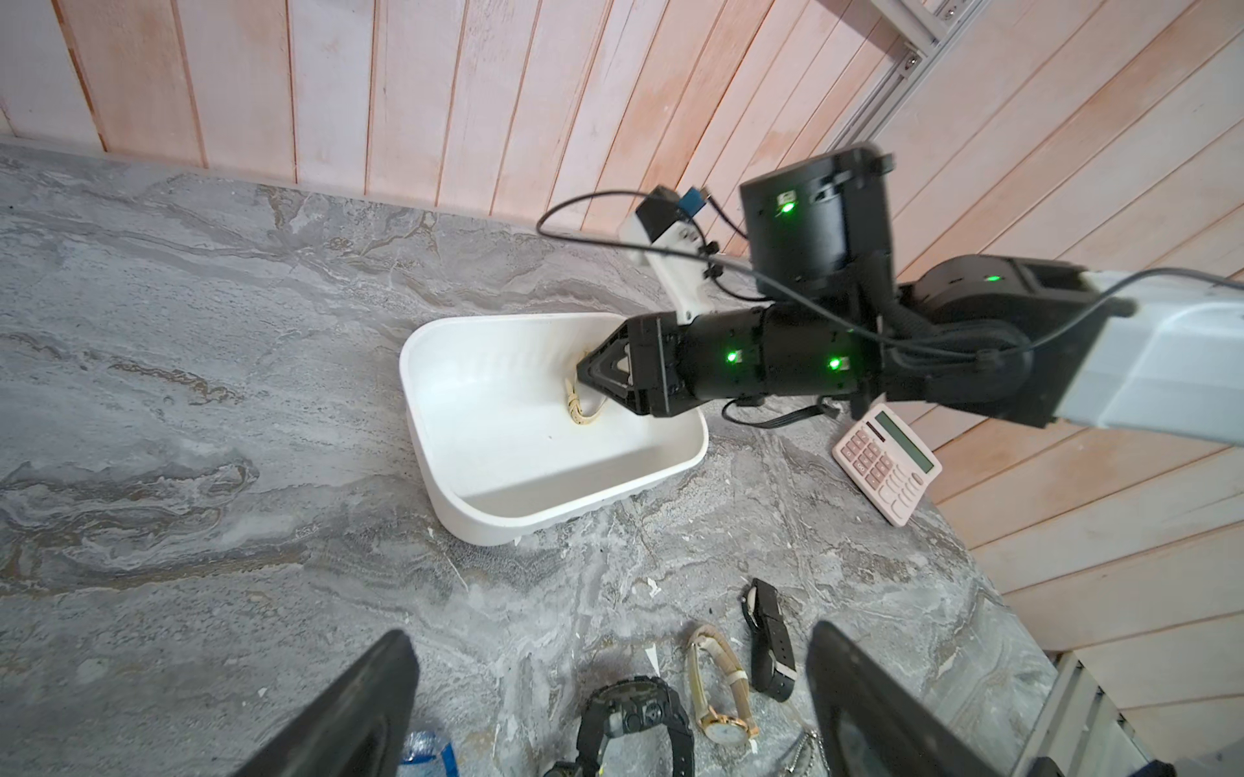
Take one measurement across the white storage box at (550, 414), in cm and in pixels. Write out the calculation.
Real size ≈ 16.2 cm
Edges: (514, 315), (586, 511)
Size in pixels = √((586 − 514)² + (511 − 315)²) = 209 px
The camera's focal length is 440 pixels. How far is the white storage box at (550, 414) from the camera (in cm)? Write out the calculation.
Depth = focal length × real size / size in pixels = 440 × 16.2 / 209 = 34.1 cm
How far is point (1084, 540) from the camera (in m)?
0.546
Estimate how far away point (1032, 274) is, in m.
0.206
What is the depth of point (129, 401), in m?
0.266
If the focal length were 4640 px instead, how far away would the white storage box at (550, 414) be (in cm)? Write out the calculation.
Depth = focal length × real size / size in pixels = 4640 × 16.2 / 209 = 359.7 cm
